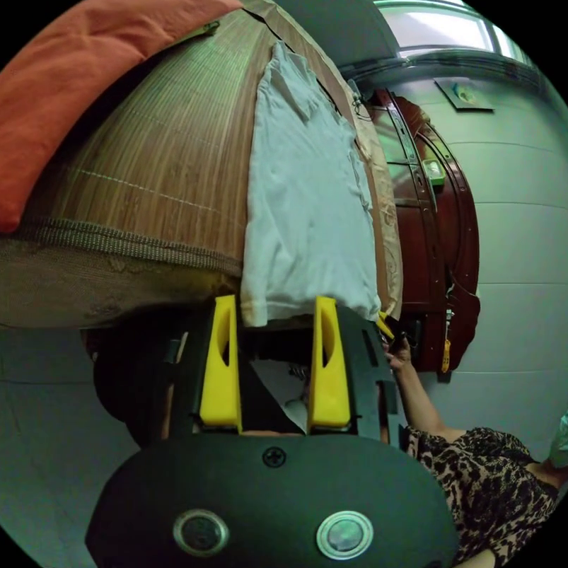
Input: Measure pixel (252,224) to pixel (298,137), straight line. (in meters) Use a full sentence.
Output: The estimated distance from pixel (298,137) to pixel (252,224) is 0.282 m.
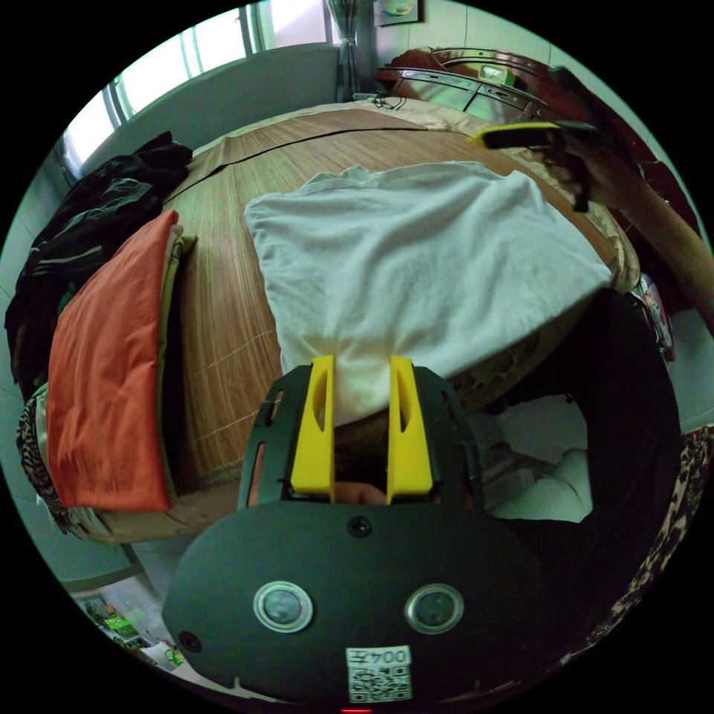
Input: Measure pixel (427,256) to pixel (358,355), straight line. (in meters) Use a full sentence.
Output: The estimated distance from pixel (358,355) to pixel (427,256) is 0.174 m.
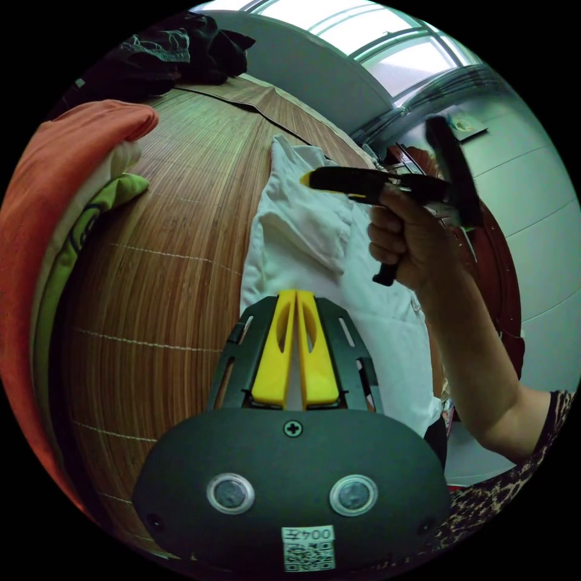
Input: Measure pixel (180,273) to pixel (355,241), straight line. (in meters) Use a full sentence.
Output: The estimated distance from pixel (355,241) to pixel (180,273) is 0.345 m.
